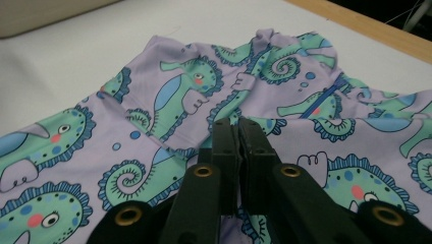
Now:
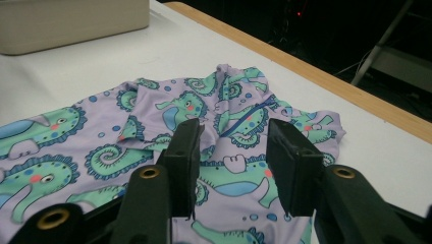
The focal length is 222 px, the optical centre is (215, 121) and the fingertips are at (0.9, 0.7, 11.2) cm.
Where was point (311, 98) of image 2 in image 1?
[392, 70]
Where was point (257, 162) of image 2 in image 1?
[343, 169]
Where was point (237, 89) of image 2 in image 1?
[293, 67]
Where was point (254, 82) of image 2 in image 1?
[316, 56]
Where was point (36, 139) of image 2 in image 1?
[33, 159]
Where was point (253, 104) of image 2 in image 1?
[320, 89]
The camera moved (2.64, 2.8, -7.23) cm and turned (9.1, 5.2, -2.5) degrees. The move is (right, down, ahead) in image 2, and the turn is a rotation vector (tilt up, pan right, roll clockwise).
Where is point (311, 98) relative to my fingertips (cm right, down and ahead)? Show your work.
Match in image 1: (392, 70)
Lens distortion: small
Corrected for the turn = (392, 70) rotated by (-9.1, -5.2, 2.5) degrees = (359, 115)
Shift in x = 359 − 311 = 48 px
Pixels from centre = 359 − 215 = 144 px
Depth = (focal length × move right − pixels from centre × move ahead) / shift = (222 × 2.64 − 144 × (-7.23)) / 48 = (586.08 − (-1041.12)) / 48 = 1627.2 / 48 = 33.9 cm
Right of the camera ≈ 14.7 cm
Down from the camera ≈ -3.7 cm
Offset = (right, down, depth) − fingertips = (14.7, -3.7, 33.9) − (0.9, 0.7, 11.2) = (13.8, -4.4, 22.7) cm
Is that point where the fingertips would close? no
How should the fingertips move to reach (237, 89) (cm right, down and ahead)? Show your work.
Match in image 1: (293, 67)
Lens distortion: small
Corrected for the turn = (293, 67) rotated by (-9.1, -5.2, 2.5) degrees = (271, 107)
Shift in x = 271 − 237 = 34 px
Pixels from centre = 271 − 215 = 56 px
Depth = (focal length × move right − pixels from centre × move ahead) / shift = (222 × 2.64 − 56 × (-7.23)) / 34 = (586.08 − (-404.88)) / 34 = 990.96 / 34 = 29.1 cm
Right of the camera = (x − centre x) × depth / focal length = (237 − 215) × 29.1 / 222 = 2.9 cm
Down from the camera = (y − centre y) × depth / focal length = (89 − 121) × 29.1 / 222 = -4.2 cm
Offset = (right, down, depth) − fingertips = (2.9, -4.2, 29.1) − (0.9, 0.7, 11.2) = (2.0, -4.9, 17.9) cm
Is that point where the fingertips would close? no
